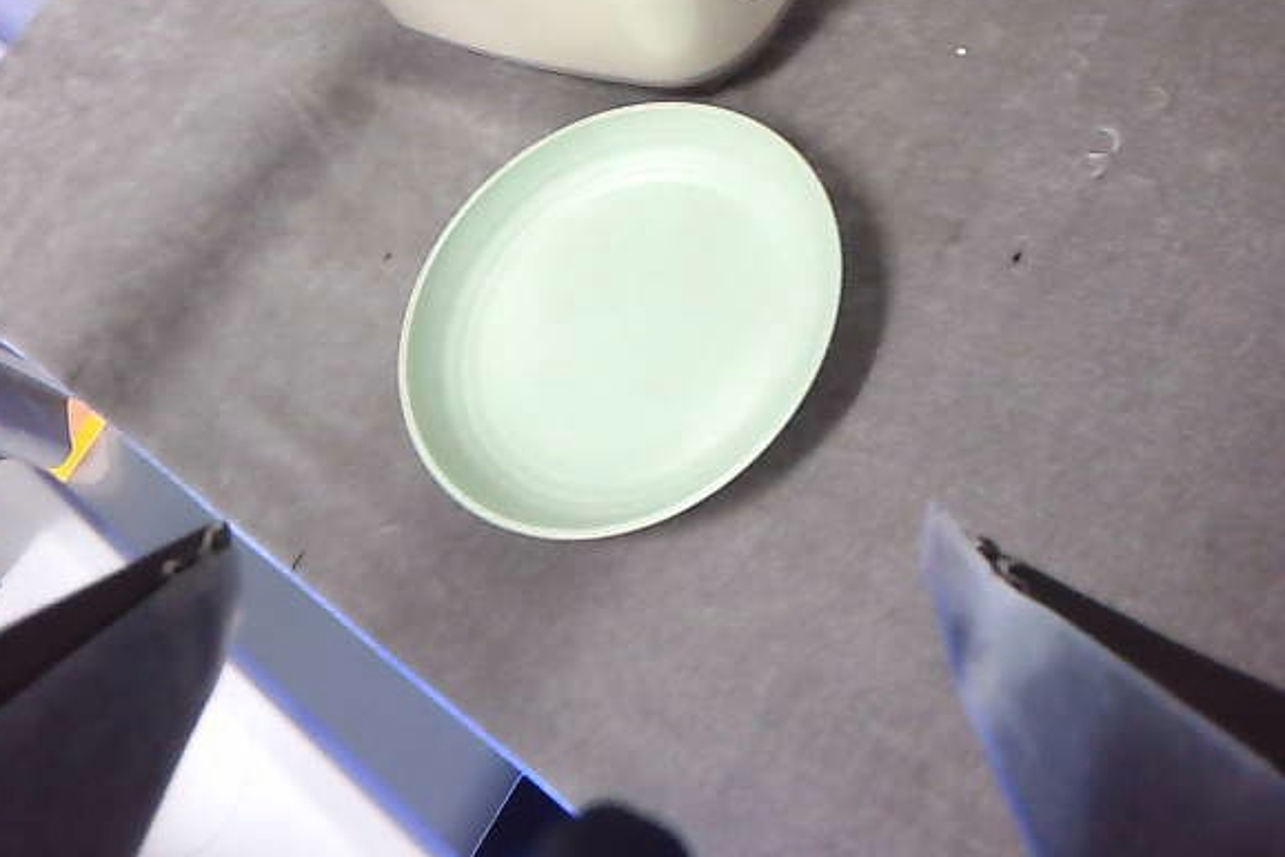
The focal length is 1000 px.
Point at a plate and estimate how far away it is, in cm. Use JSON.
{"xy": [622, 309], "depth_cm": 43.7}
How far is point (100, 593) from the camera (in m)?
0.10
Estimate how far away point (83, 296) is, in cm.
61.1
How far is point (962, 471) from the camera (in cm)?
35.0
